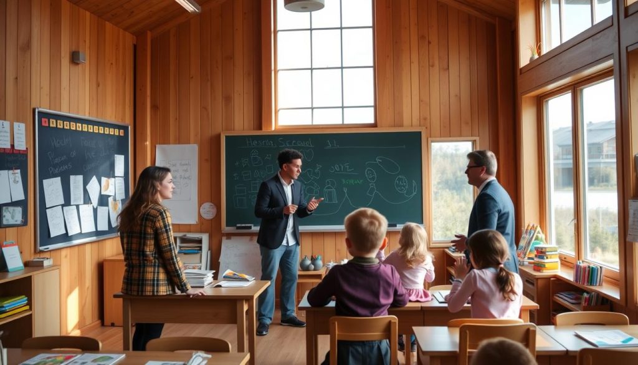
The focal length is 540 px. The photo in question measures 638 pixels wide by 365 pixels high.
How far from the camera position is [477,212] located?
3.41 m

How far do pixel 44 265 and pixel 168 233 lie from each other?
177 cm

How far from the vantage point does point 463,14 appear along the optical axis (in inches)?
230

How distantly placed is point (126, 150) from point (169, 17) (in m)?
1.58

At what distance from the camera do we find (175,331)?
5145 millimetres

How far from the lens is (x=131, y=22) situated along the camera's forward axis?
19.1 ft

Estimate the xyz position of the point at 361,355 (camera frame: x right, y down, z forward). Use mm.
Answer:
(208, 845, 2633)

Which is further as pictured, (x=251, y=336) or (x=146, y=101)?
(x=146, y=101)

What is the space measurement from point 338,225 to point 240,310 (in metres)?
2.72

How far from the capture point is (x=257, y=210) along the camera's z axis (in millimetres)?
4863

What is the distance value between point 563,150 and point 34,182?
183 inches

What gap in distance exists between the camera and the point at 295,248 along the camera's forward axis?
16.8ft

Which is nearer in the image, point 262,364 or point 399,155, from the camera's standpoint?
point 262,364

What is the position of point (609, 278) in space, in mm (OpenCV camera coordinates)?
(2254, 744, 4184)

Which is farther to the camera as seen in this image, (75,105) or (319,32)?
(319,32)

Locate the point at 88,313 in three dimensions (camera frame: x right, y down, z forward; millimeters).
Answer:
(-2237, 1271, 5242)

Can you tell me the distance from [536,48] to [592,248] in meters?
2.02

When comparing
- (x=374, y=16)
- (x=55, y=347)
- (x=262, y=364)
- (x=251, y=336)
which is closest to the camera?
(x=55, y=347)

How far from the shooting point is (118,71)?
582 centimetres

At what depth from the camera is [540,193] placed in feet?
17.9

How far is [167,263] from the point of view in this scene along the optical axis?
125 inches

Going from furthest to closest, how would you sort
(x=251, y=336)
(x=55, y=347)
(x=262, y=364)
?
(x=262, y=364) > (x=251, y=336) > (x=55, y=347)

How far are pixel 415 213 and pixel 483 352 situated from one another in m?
4.52
